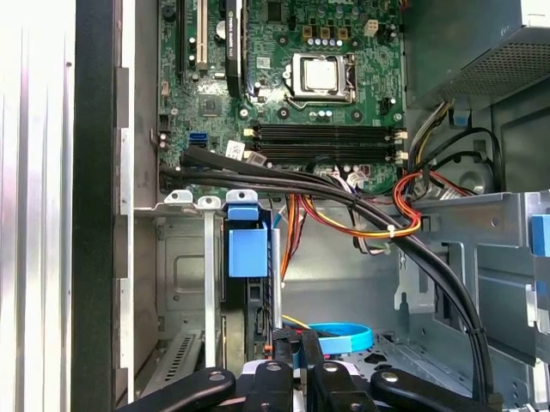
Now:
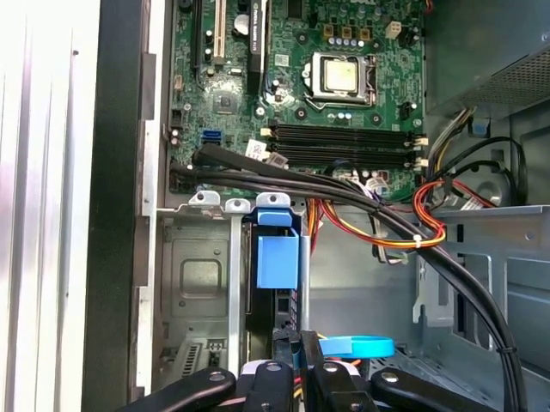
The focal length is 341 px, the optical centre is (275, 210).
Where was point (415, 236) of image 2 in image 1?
[389, 226]
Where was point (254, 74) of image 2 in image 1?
[232, 78]
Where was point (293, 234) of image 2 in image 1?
[263, 227]
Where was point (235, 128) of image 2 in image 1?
[220, 129]
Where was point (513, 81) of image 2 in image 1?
[483, 74]
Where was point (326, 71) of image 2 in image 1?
[306, 71]
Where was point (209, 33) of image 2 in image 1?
[192, 40]
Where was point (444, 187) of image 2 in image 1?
[424, 178]
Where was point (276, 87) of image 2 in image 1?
[258, 88]
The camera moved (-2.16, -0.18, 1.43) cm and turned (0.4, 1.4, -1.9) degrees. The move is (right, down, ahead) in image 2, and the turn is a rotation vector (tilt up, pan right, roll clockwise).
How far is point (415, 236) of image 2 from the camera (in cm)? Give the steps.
In image 1: (389, 226)
Lens distortion: small
Without the rotation = (389, 226) rotated by (-0.4, -1.4, 1.9) degrees = (379, 232)
Shift in x = 379 - 415 = -36 px
Pixels from centre = 379 - 275 = 104 px
Depth = (focal length * move right - pixels from centre * move ahead) / shift = (341 * (-2.16) - 104 * 1.43) / (-36) = (-736.56 - 148.72) / (-36) = -885.28 / (-36) = 24.6 cm
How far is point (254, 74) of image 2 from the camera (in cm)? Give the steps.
In image 1: (232, 78)
Lens distortion: small
Without the rotation = (232, 78) rotated by (-0.4, -1.4, 1.9) degrees = (228, 79)
Shift in x = 228 - 254 = -26 px
Pixels from centre = 228 - 275 = -47 px
Depth = (focal length * move right - pixels from centre * move ahead) / shift = (341 * (-2.16) - (-47) * 1.43) / (-26) = (-736.56 - (-67.21)) / (-26) = -669.35 / (-26) = 25.7 cm
